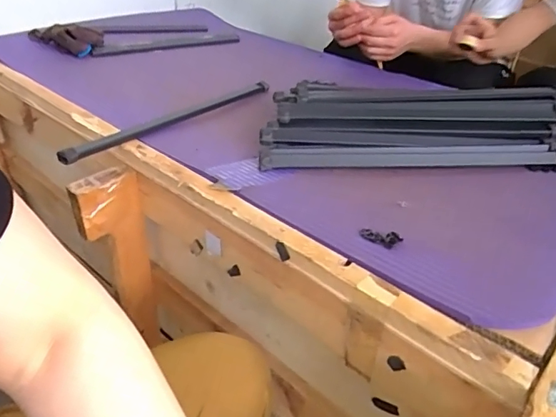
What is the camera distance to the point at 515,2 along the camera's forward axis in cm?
124.7

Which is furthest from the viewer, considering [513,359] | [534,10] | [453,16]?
[453,16]

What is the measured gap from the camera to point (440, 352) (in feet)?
1.361

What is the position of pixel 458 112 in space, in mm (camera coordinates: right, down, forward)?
(284, -151, 748)

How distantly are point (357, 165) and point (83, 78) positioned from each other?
0.705m

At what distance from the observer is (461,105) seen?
0.766m

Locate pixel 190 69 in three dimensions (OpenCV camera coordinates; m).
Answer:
(-0.207, -0.330, 1.135)

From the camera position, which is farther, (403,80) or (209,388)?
(403,80)

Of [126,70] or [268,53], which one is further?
[268,53]

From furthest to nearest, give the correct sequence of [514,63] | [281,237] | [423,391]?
1. [514,63]
2. [281,237]
3. [423,391]

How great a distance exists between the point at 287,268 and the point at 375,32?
2.386 ft

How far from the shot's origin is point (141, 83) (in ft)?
3.575

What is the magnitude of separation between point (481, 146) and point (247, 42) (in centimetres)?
76.6

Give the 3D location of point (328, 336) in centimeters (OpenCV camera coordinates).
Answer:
(5.6, 14.2, 52.6)

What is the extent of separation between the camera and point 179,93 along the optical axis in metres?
1.111

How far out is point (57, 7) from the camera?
154.4 centimetres

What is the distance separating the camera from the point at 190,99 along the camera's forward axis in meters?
1.120

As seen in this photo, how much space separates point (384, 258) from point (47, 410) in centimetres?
33.8

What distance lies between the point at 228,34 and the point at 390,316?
1041mm

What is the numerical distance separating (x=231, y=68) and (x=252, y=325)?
0.764 m

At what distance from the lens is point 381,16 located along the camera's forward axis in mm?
1027

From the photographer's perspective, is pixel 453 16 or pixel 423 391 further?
pixel 453 16

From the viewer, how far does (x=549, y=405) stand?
0.354m
